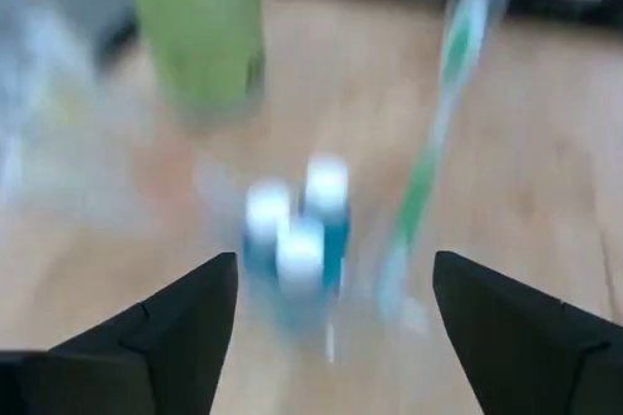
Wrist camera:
### What's the distance to the white cap located at [261, 222] from the camera position?
Options: 1.7 inches | 3.6 inches | 16.7 inches | 7.7 inches
7.7 inches

### How far must I translate sideways so my jaws align with the white lid located at [299, 246], in inches?
0.3 inches to the left

### Relative to my fingertips, how far to the side is the white cap located at [261, 222]?
Options: 1.1 inches to the right | 1.1 inches to the left
1.1 inches to the left

### How far the fingers are from the small blue bottle located at [324, 202]?
Options: 3.8 inches | 7.0 inches | 23.9 inches | 12.9 inches
3.8 inches

### How far forward along the gripper's pointing direction does the white lid located at [299, 246] sit relative to the gripper's fingertips?
Options: 2.8 inches | 1.6 inches | 0.9 inches | 0.5 inches
2.8 inches

